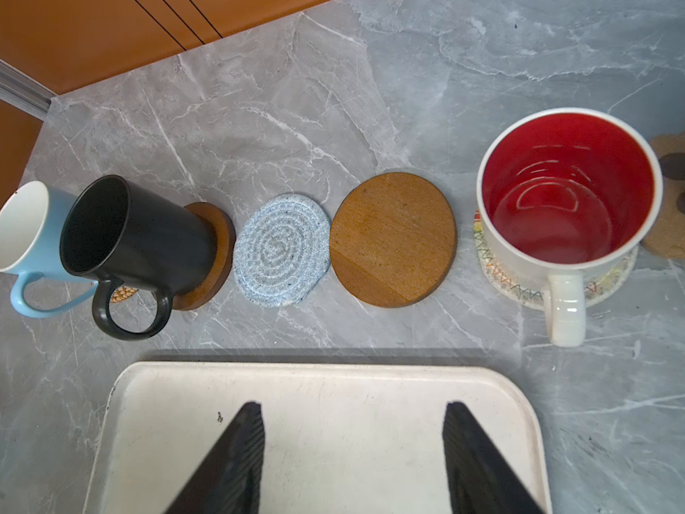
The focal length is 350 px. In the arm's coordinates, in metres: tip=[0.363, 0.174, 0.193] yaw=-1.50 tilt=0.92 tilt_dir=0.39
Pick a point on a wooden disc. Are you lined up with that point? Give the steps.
Wooden disc: at (393, 239)
Where the gripper would land, going straight down: (453, 391)
Offset right in the picture ≈ -0.035 m
Offset up in the picture ≈ 0.107 m
Picture right, in the arm's axes = (cos(yaw), sin(yaw)) = (cos(-1.50), sin(-1.50)) = (0.071, -0.997)
Picture up, in the arm's axes = (-sin(yaw), cos(yaw)) = (0.997, 0.071)
Move = offset right × picture right + offset up × picture up = -0.035 × (0.071, -0.997) + 0.107 × (0.997, 0.071) = (0.104, 0.042) m
New position = tip + move = (0.363, 0.174) + (0.104, 0.042) = (0.467, 0.216) m
Distance to move = √(0.104² + 0.042²) = 0.112 m
Lined up (within 0.02 m)? 0.112 ≥ 0.02, so no
